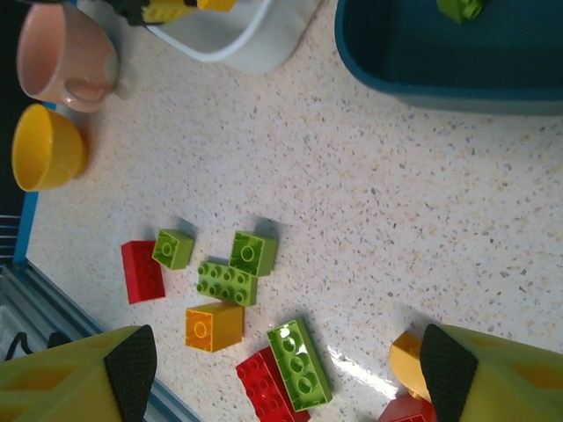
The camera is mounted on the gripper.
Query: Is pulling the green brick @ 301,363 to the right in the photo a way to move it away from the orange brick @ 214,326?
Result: yes
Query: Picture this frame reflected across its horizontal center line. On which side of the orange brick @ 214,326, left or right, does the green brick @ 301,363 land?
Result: right
